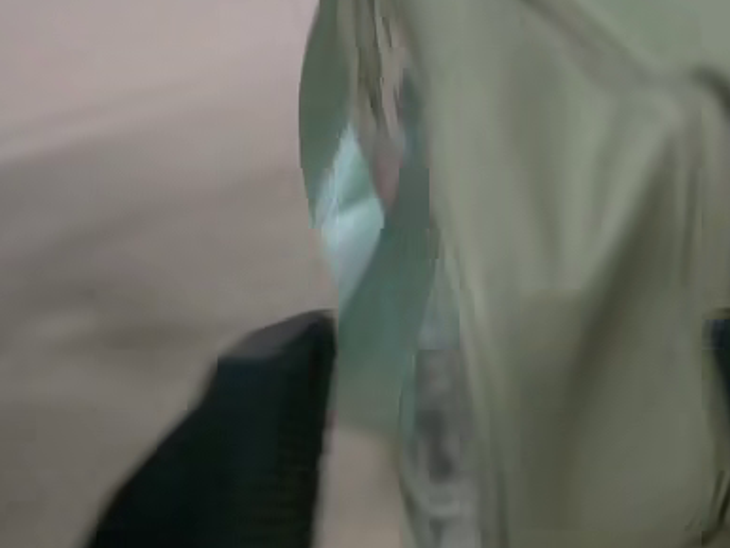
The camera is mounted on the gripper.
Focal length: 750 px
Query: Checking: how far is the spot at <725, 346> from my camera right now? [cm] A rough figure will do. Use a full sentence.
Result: Relative to the camera, the spot at <725, 346> sits at a depth of 9 cm.
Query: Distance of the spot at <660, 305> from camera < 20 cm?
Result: yes
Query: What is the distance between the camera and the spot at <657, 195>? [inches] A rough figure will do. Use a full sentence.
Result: The spot at <657, 195> is at a depth of 4 in.
